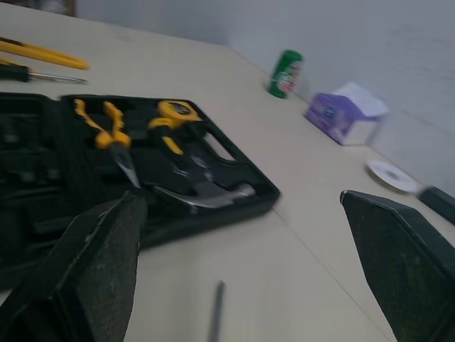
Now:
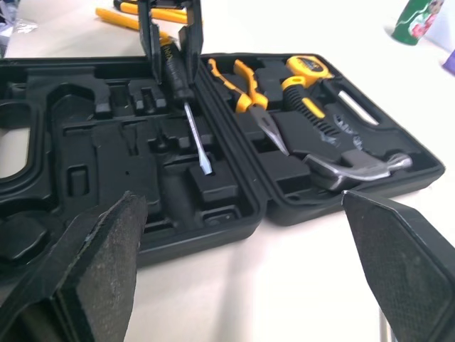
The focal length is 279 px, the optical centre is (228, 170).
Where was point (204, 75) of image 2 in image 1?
[65, 113]
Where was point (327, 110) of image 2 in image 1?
[186, 148]
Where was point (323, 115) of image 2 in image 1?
[180, 152]
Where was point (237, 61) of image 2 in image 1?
[105, 103]
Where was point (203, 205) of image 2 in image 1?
[35, 237]
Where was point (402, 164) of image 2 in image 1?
[245, 193]
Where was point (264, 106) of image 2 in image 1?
[125, 144]
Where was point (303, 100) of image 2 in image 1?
[164, 138]
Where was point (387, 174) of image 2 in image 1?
[231, 201]
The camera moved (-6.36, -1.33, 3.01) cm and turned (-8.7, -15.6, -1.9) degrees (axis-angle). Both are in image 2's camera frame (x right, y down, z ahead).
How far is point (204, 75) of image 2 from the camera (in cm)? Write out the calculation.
Same point in image 1: (65, 113)
Lens distortion: small
Without the rotation = (65, 113) rotated by (8.7, 15.6, 1.9) degrees = (153, 72)
Disparity in x = 153 - 204 = -51 px
Pixels from centre = 153 - 228 = -75 px
Depth = (focal length * move right - pixels from centre * move ahead) / disparity = (279 * (-6.36) - (-75) * 3.01) / (-51) = (-1774.44 - (-225.75)) / (-51) = -1548.69 / (-51) = 30.4 cm
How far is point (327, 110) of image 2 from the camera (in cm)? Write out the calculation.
Same point in image 1: (186, 148)
Lens distortion: small
Without the rotation = (186, 148) rotated by (8.7, 15.6, 1.9) degrees = (264, 104)
Disparity in x = 264 - 327 = -63 px
Pixels from centre = 264 - 228 = 36 px
Depth = (focal length * move right - pixels from centre * move ahead) / disparity = (279 * (-6.36) - 36 * 3.01) / (-63) = (-1774.44 - 108.36) / (-63) = -1882.8 / (-63) = 29.9 cm
